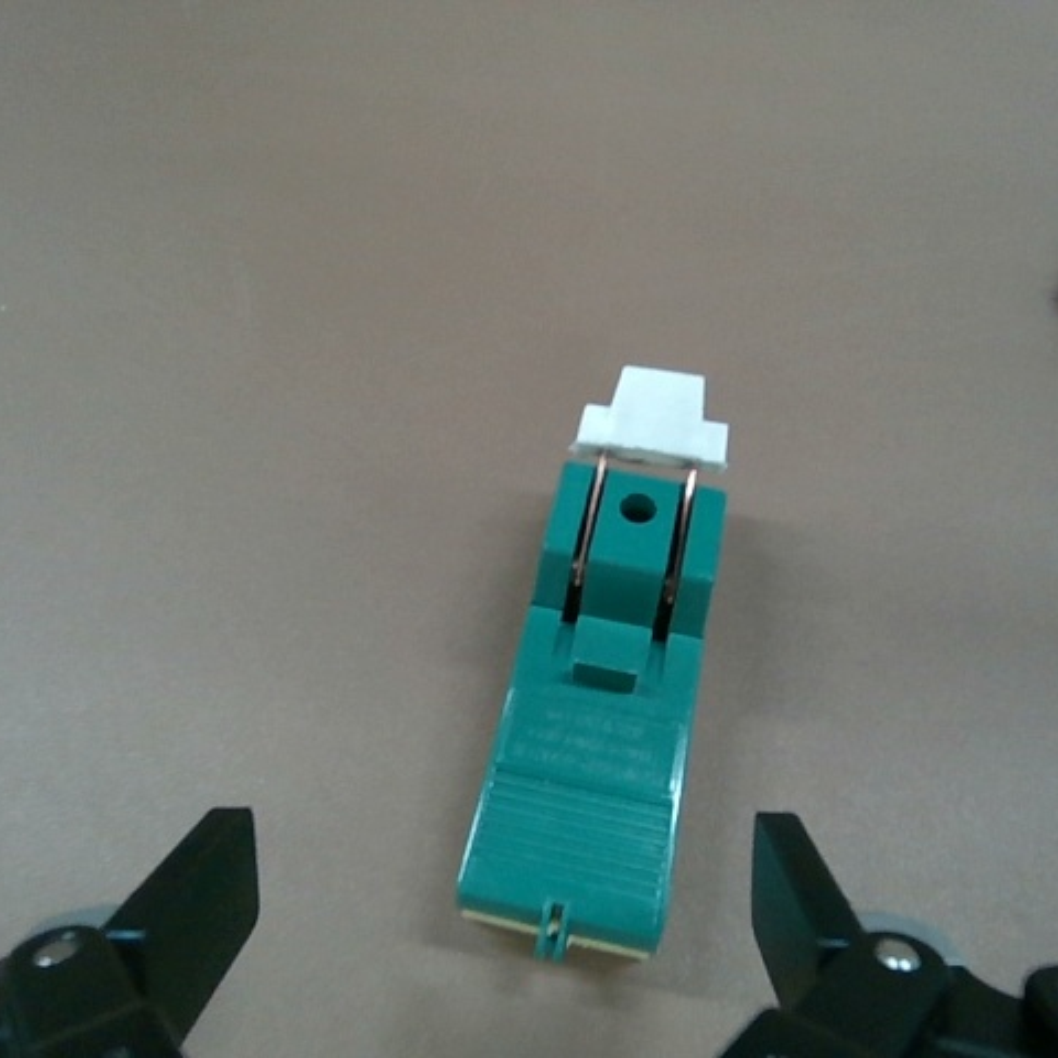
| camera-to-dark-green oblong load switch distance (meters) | 0.18 |
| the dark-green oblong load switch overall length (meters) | 0.14 |
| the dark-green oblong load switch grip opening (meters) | 0.04 |
